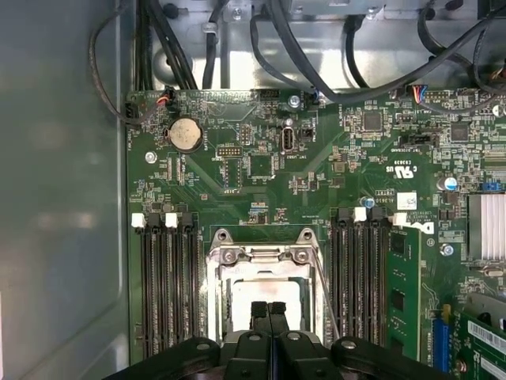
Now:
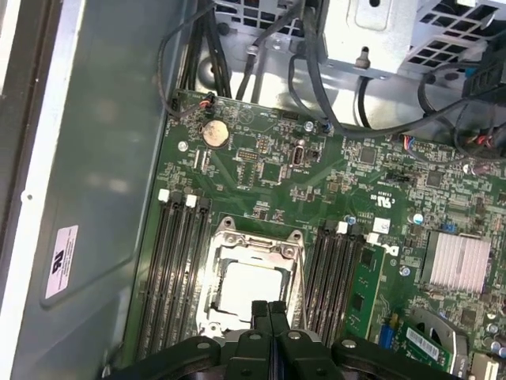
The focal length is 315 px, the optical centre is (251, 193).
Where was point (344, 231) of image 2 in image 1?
[363, 218]
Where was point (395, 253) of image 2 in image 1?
[431, 231]
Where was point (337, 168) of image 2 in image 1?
[339, 143]
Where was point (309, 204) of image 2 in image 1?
[314, 194]
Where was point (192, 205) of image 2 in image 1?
[174, 225]
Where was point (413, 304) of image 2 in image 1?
[466, 287]
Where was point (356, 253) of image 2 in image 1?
[383, 241]
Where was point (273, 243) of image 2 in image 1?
[281, 249]
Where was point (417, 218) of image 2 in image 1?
[448, 184]
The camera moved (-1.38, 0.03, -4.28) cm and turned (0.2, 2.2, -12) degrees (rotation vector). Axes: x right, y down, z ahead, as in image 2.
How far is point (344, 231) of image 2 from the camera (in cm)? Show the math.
In image 1: (363, 218)
Lens distortion: small
Without the rotation = (363, 218) rotated by (-0.2, -2.2, 12) degrees = (342, 240)
Shift in y = 240 - 231 = 9 px, too small to triangulate
Depth by eye ≈ 23.4 cm
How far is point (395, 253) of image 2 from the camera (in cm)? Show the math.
In image 1: (431, 231)
Lens distortion: small
Without the rotation = (431, 231) rotated by (-0.2, -2.2, 12) degrees = (404, 266)
Shift in y = 266 - 253 = 13 px
Pixels from centre = 266 - 193 = 73 px
Depth = (focal length · move down - pixels from centre · move ahead) / shift = (315 · 0.03 - 73 · (-4.28)) / 13 = (9.45 - (-312.44)) / 13 = 321.89 / 13 = 24.8 cm
